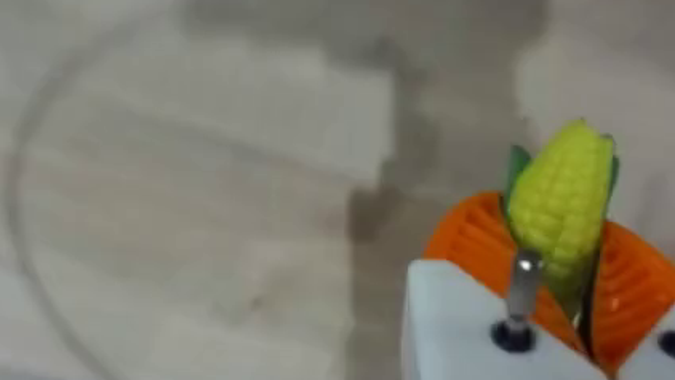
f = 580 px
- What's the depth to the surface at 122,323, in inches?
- 12.1 in
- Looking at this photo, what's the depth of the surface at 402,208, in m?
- 0.292 m
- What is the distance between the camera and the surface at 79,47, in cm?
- 28.1 cm
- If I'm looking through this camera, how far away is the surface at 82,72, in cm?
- 28.3 cm
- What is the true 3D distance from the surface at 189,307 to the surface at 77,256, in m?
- 0.060 m
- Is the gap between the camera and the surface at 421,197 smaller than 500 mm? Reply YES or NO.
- YES
